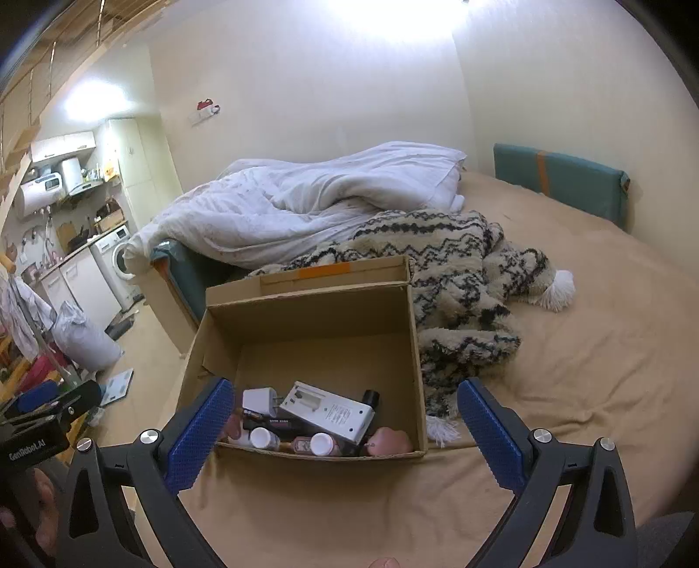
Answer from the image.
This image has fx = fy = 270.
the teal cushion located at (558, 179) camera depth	81 cm
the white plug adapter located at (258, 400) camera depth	33 cm
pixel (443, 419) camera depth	28 cm
